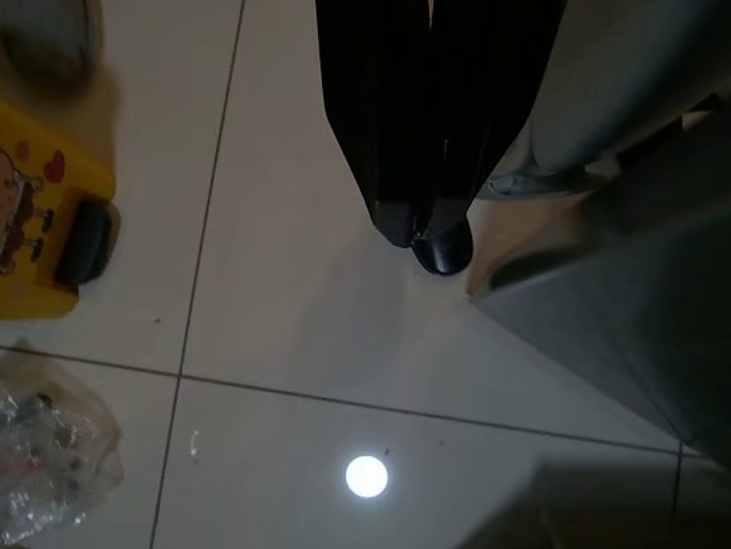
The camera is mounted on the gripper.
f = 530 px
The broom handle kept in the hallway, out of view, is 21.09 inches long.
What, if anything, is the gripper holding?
Nothing that can be seen
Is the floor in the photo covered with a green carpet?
No, the floor is made of pale tiles.
What is the true 3D distance from the surface at column 185, row 243 to the spot @ column 3, row 223? (Unit: millimeters)
202 mm
Work out how far the surface at column 302, row 482 is from the camera's viewpoint. (Unit: millimeters)
621 mm from the camera.
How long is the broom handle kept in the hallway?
The broom handle is 21.09 inches long.
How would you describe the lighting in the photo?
Dim, with dark shadows
Pick the farther one: the spot @ column 3, row 223 or the surface at column 411, row 435.
The surface at column 411, row 435 is deeper.
